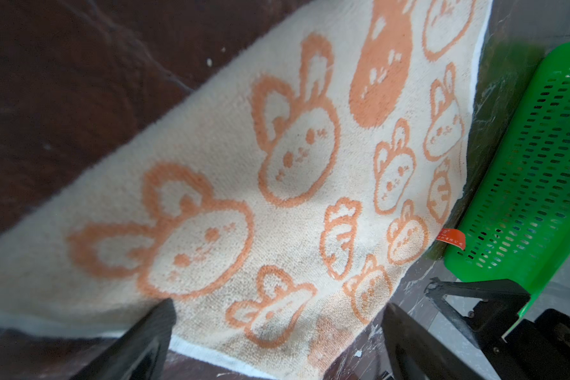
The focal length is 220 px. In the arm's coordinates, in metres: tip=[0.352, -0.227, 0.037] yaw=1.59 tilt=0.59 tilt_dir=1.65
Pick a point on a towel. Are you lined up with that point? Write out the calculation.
Towel: at (267, 211)
Where the gripper would land: (250, 283)
Offset right in the image ≈ 0.011 m
Offset up in the image ≈ 0.036 m
Image right, in the arm's axes = (cos(yaw), sin(yaw)) = (cos(1.59), sin(1.59)) = (-0.019, 1.000)
Image up, in the arm's axes = (-sin(yaw), cos(yaw)) = (-1.000, -0.019)
Move = offset right × image right + offset up × image up = 0.011 × (-0.019, 1.000) + 0.036 × (-1.000, -0.019) = (-0.036, 0.010) m
Goal = tip + move = (0.352, -0.227) + (-0.036, 0.010) = (0.316, -0.217) m
Distance to move = √((-0.036)² + 0.010²) = 0.037 m
Lined up (within 0.02 m)? 0.037 ≥ 0.02, so no
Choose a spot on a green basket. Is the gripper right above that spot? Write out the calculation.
Green basket: at (522, 225)
Where the gripper would land: (250, 283)
Offset right in the image ≈ 0.340 m
Offset up in the image ≈ -0.059 m, ignoring height (the point only appears above the landing spot because of the viewpoint)
Image right, in the arm's axes = (cos(yaw), sin(yaw)) = (cos(1.59), sin(1.59)) = (-0.019, 1.000)
Image up, in the arm's axes = (-sin(yaw), cos(yaw)) = (-1.000, -0.019)
Move = offset right × image right + offset up × image up = 0.340 × (-0.019, 1.000) + (-0.059) × (-1.000, -0.019) = (0.053, 0.341) m
Goal = tip + move = (0.352, -0.227) + (0.053, 0.341) = (0.405, 0.114) m
Distance to move = √(0.053² + 0.341²) = 0.345 m
Lined up (within 0.02 m)? 0.345 ≥ 0.02, so no
